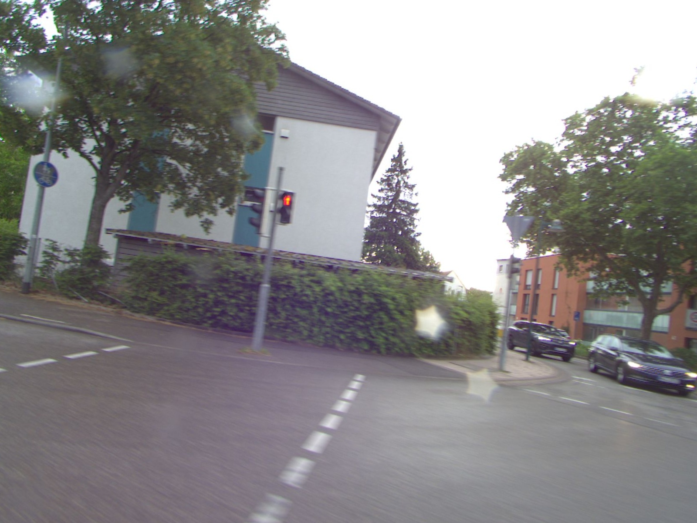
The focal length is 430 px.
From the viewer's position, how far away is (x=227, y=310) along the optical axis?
9.72m

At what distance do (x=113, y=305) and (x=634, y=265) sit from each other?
2864cm

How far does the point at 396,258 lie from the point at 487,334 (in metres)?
22.7

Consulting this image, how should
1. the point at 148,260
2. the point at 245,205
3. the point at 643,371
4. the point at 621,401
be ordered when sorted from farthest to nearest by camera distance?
1. the point at 245,205
2. the point at 643,371
3. the point at 148,260
4. the point at 621,401

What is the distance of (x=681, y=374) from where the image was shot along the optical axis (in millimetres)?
12530

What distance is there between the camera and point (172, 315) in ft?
31.6

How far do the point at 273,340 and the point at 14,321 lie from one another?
4794 millimetres

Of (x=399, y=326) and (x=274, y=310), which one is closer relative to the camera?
(x=274, y=310)

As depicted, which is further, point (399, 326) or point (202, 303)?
point (399, 326)

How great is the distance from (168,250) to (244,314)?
3.93m

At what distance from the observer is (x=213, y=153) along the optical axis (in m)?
10.5

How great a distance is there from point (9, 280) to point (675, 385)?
1841 centimetres

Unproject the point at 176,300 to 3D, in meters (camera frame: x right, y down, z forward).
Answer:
(-3.95, 0.85, 9.75)

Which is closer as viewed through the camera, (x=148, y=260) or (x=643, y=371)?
(x=148, y=260)

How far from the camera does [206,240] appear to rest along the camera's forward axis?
44.4 feet

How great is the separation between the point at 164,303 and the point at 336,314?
396 cm

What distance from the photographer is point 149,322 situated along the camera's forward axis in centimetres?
908

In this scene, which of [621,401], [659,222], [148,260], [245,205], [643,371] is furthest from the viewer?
[659,222]

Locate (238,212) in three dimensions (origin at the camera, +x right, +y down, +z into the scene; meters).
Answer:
(-4.25, -1.81, 16.57)

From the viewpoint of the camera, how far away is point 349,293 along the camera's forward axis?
10.4 metres

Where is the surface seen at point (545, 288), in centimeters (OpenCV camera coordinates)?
(2214, 291, 4901)

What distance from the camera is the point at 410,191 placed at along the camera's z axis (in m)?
40.7

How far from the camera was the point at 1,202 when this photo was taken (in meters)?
26.2
